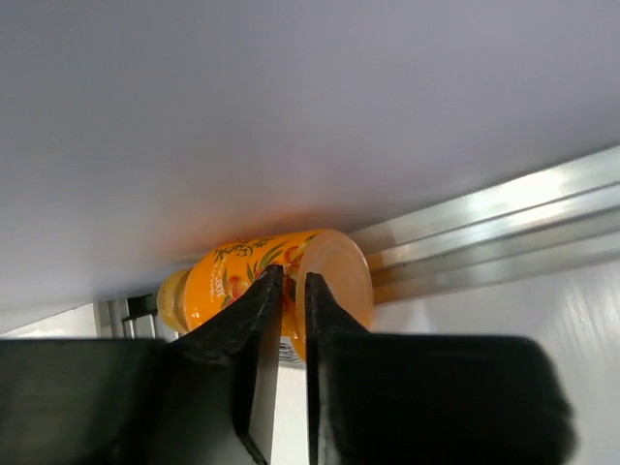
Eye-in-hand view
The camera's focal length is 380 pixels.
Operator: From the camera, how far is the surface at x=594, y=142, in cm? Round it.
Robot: About 14 centimetres.
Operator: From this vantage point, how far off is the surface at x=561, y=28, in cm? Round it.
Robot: About 8 centimetres.
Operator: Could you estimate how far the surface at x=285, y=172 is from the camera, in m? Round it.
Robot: About 0.12 metres.
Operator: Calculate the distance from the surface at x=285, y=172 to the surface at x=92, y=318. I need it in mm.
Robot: About 274 millimetres.
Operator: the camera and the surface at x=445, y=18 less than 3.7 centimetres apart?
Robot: Nope.
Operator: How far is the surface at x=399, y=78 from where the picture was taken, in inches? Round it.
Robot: About 3 inches.
